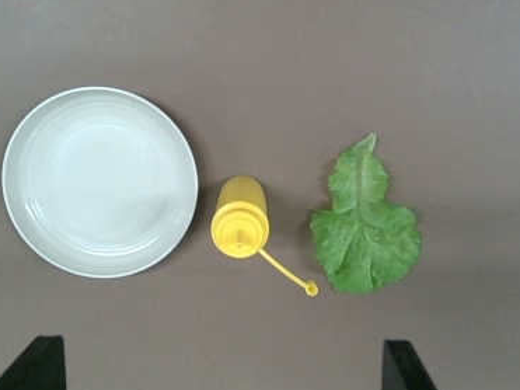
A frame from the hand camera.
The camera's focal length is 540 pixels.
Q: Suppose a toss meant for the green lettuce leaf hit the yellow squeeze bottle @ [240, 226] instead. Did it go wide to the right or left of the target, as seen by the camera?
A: Left
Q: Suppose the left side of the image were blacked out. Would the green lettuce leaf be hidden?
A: No
